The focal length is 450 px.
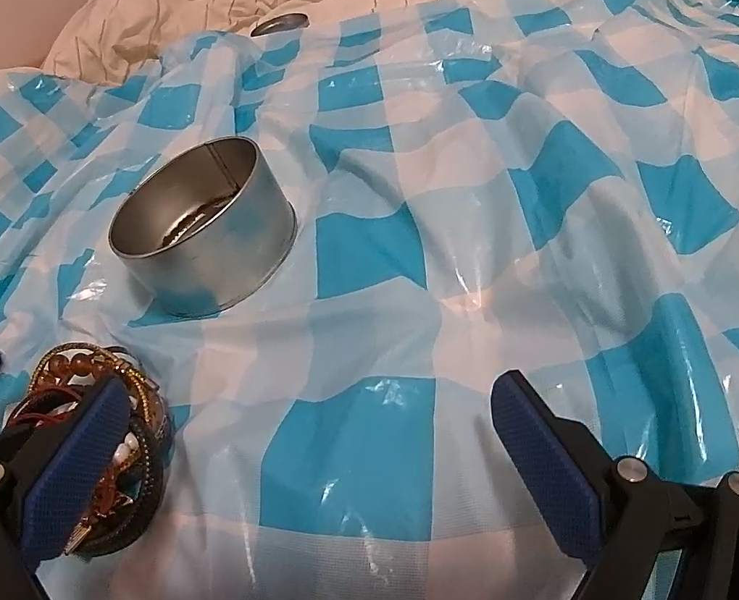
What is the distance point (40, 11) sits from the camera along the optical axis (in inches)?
26.71

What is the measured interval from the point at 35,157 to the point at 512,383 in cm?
56.8

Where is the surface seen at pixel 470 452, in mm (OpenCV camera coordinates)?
(32, 48, 131)

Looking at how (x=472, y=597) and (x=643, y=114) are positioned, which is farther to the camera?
(x=643, y=114)

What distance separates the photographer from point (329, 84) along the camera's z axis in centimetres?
36.7

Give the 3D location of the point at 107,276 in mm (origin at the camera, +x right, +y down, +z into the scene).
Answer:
(-165, -12, 248)

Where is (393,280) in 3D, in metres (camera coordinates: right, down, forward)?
(0.010, -0.008, 0.192)

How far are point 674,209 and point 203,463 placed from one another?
235mm

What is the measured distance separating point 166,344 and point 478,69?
0.32 metres

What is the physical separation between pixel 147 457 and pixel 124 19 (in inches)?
33.27

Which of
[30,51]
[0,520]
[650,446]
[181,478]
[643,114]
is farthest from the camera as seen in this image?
[30,51]

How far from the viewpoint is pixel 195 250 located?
0.643 ft

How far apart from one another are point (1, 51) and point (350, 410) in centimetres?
106.1

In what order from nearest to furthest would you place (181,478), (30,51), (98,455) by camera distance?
1. (98,455)
2. (181,478)
3. (30,51)

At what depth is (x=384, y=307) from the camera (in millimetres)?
184

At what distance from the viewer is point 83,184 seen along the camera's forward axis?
0.32 meters

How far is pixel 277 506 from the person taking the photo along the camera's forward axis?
0.13 metres

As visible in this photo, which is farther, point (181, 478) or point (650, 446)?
point (181, 478)

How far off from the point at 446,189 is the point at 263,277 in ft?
0.34

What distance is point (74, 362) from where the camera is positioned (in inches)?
6.96

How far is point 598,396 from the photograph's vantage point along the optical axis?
0.12 m

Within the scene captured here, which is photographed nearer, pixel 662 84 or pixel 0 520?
pixel 0 520

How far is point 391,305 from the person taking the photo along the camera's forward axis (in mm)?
184
